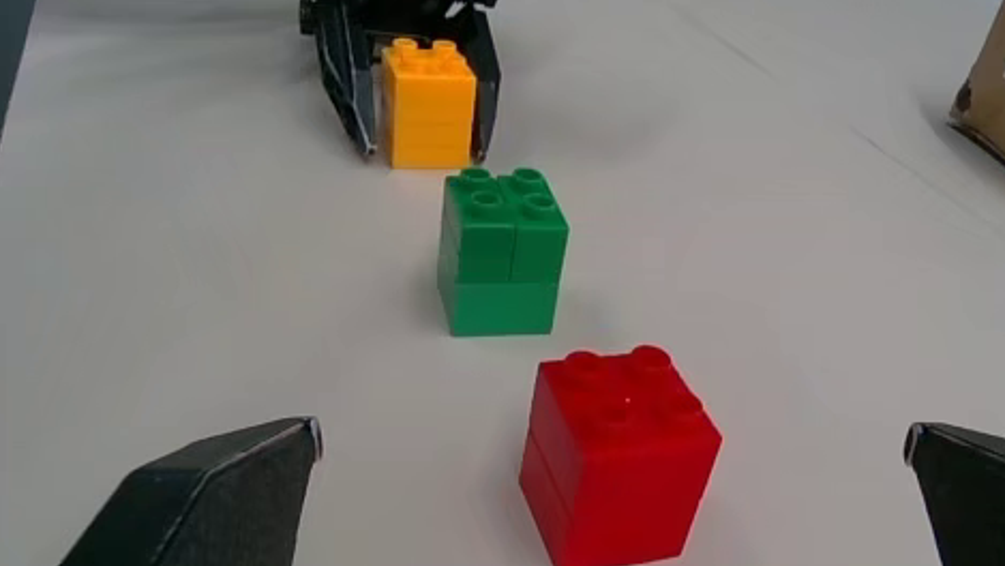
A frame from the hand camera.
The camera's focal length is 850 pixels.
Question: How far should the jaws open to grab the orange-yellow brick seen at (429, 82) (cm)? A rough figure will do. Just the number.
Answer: 3

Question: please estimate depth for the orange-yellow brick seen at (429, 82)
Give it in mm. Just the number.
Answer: 311

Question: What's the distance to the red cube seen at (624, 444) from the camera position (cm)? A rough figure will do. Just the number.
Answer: 17

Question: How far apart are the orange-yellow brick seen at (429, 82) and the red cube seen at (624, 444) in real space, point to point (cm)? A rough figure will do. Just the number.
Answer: 20

